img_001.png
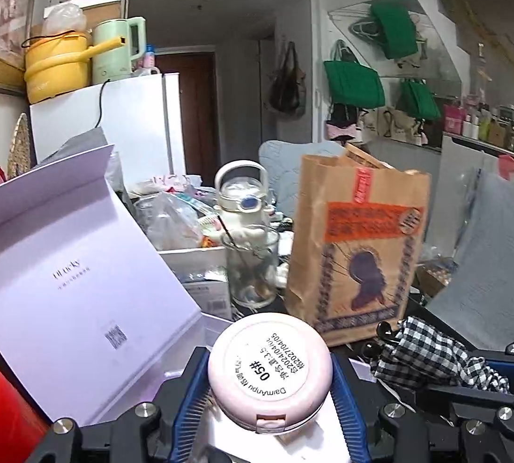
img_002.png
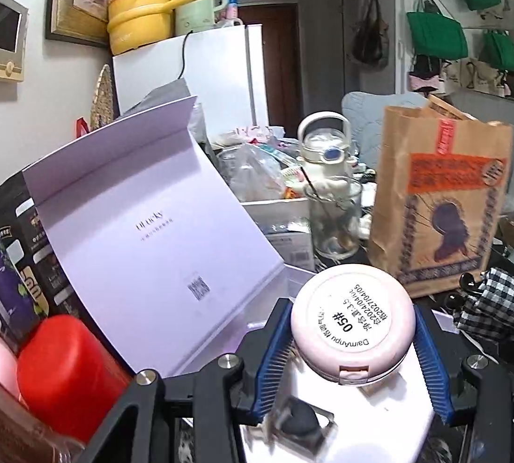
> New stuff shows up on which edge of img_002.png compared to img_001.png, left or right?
left
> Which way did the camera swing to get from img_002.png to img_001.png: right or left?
right
